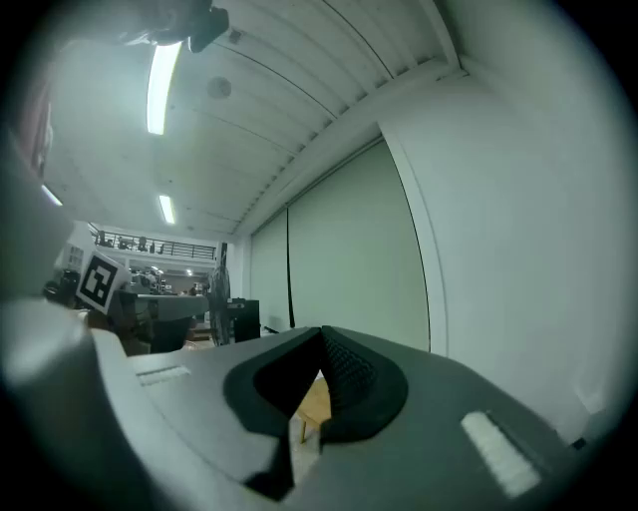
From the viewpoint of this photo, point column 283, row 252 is 2.2 m away.
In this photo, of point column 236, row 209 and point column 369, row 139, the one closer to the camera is point column 369, row 139.
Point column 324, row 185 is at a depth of 1.8 m.
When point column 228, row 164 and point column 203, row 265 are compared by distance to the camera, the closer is point column 228, row 164.
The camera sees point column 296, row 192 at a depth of 2.1 m.
